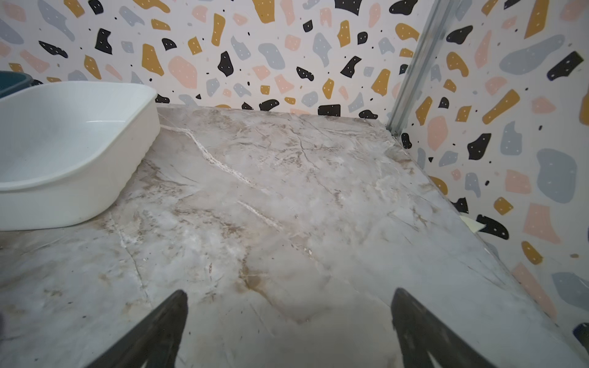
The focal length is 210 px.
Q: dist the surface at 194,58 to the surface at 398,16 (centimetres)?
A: 41.4 centimeters
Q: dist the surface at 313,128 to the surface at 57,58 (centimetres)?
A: 52.7 centimeters
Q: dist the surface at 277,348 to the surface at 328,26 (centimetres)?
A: 48.5 centimeters
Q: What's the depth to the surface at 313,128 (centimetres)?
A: 43.8 centimeters
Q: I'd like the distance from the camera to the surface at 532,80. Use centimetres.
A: 27.2 centimeters
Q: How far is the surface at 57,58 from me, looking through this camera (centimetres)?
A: 41.4 centimeters
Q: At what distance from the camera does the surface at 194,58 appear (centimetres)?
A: 42.9 centimeters
